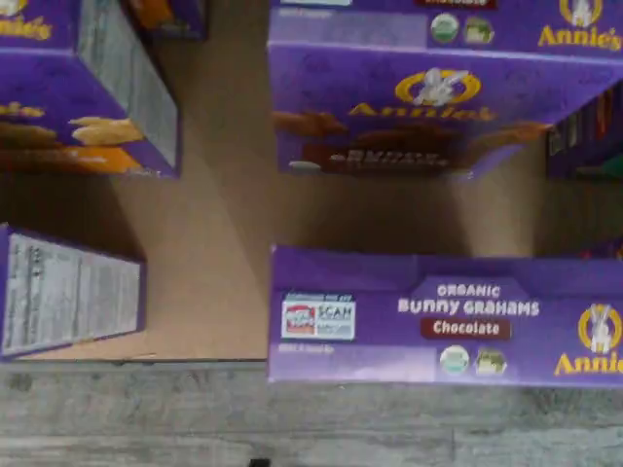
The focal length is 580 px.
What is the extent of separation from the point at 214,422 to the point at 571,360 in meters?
0.322

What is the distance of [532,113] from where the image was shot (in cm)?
27.3

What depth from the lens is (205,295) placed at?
1.308 feet

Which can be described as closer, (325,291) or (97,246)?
(325,291)

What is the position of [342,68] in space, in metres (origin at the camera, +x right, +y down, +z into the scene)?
(0.009, -0.068, 0.228)

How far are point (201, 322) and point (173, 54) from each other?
18.7cm

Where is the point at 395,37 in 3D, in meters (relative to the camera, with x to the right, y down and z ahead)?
(0.028, -0.075, 0.214)

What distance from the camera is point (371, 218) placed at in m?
0.410

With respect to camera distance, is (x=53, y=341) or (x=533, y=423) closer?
(x=53, y=341)

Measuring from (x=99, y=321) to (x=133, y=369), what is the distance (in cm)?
17.3

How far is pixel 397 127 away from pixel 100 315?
0.178m

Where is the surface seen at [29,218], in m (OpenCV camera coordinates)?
(-0.194, -0.017, 0.395)

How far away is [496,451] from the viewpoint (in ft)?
1.531

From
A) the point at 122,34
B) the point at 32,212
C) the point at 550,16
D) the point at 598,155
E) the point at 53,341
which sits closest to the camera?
the point at 550,16

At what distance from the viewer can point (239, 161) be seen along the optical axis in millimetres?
408

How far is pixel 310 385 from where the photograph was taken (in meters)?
0.465

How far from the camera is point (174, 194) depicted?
0.403m

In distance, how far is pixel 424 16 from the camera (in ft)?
0.708

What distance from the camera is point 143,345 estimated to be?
0.394 m

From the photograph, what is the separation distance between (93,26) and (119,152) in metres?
0.112

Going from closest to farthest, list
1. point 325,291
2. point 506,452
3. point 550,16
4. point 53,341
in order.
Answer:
point 325,291, point 550,16, point 53,341, point 506,452

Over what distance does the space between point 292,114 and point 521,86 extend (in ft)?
0.337

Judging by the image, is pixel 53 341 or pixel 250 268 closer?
pixel 53 341
